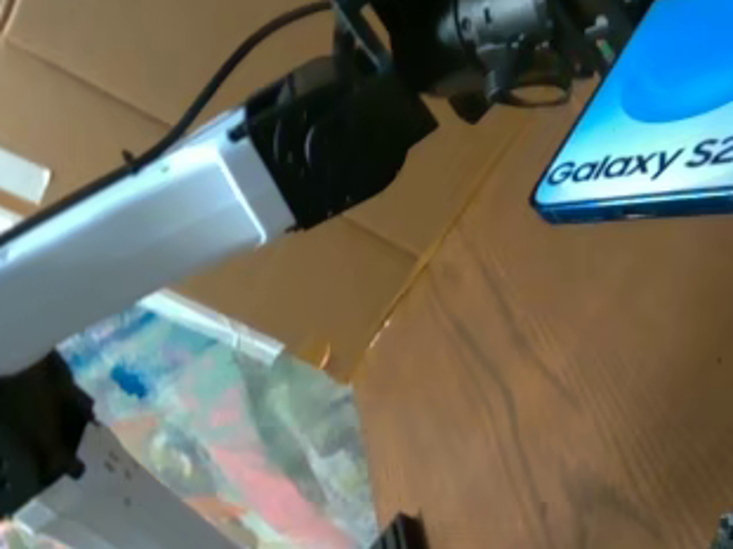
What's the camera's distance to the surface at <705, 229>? Roughly 23.1 inches from the viewpoint.
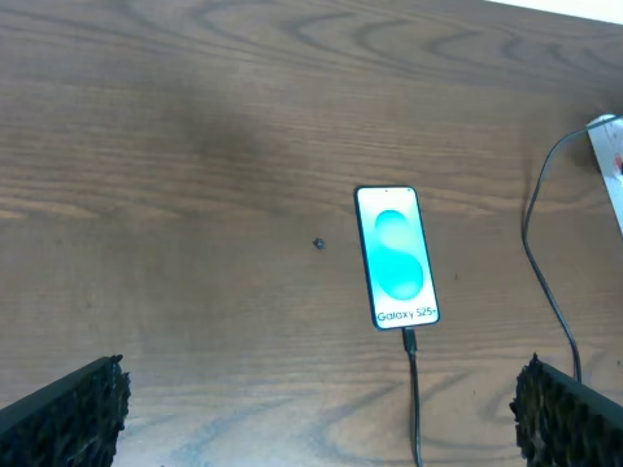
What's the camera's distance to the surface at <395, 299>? Roughly 17.7 inches from the viewpoint.
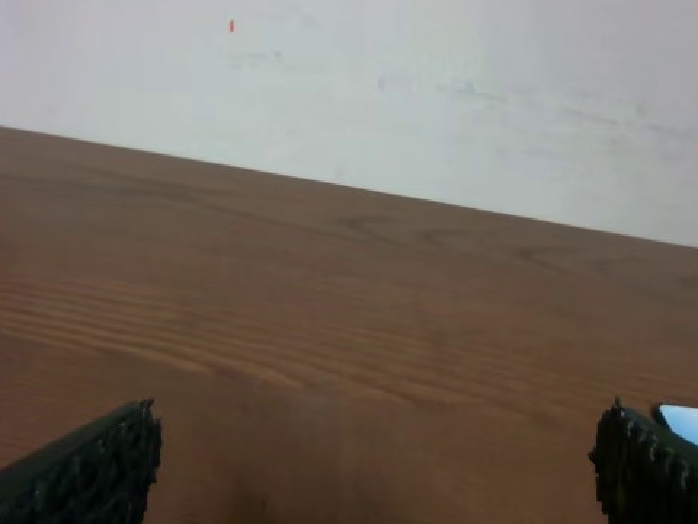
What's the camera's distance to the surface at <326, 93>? Roughly 22.5 inches from the viewpoint.
